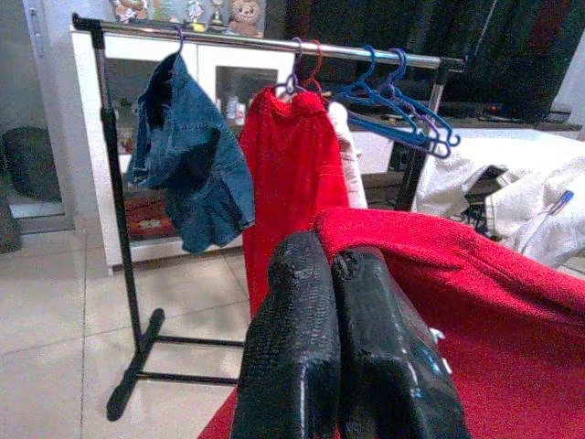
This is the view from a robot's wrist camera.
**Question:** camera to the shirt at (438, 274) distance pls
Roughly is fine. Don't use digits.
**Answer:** One hundred four millimetres.

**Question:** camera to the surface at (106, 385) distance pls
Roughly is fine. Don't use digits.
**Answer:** Nine hundred ninety millimetres.

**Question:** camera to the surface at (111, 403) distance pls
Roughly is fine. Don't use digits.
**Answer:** Nine hundred twenty-three millimetres.

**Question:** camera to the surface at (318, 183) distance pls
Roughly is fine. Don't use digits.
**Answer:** Six hundred sixty-three millimetres.

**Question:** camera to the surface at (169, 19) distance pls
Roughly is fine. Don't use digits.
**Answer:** One thousand five hundred millimetres.

